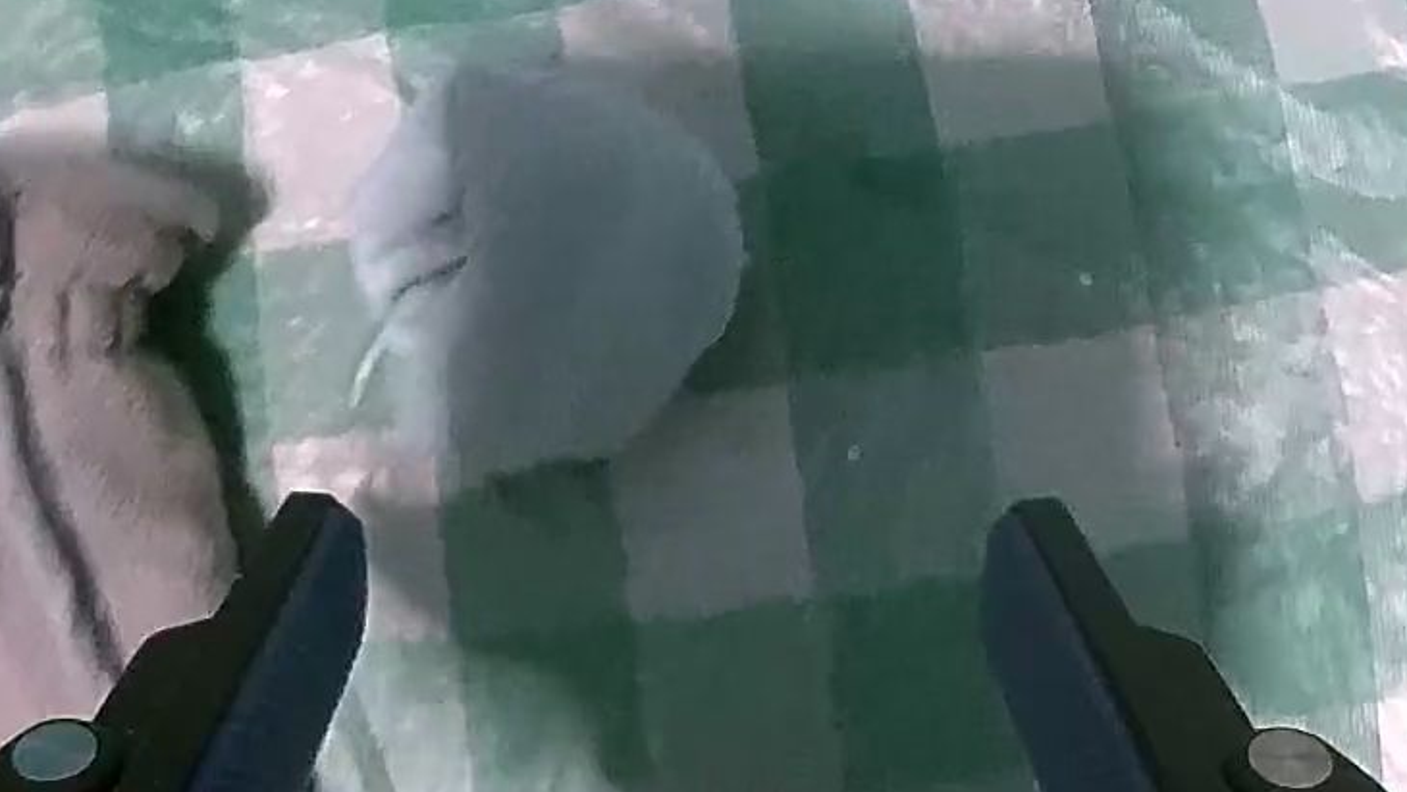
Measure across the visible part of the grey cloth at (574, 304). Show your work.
True span ≈ 5.4 cm
Endpoints: (378, 156), (680, 384)
Apparent span = √((680 − 378)² + (384 − 156)²) = 378 px
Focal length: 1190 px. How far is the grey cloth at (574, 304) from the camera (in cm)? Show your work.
Depth = focal length × true span ÷ apparent span = 1190 × 5.4 ÷ 378 = 17.0 cm
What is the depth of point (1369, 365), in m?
0.173
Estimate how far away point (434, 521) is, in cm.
19.2
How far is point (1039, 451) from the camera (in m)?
0.181
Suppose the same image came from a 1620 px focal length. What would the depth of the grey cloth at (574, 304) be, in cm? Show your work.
Depth = focal length × true span ÷ apparent span = 1620 × 5.4 ÷ 378 = 23.1 cm
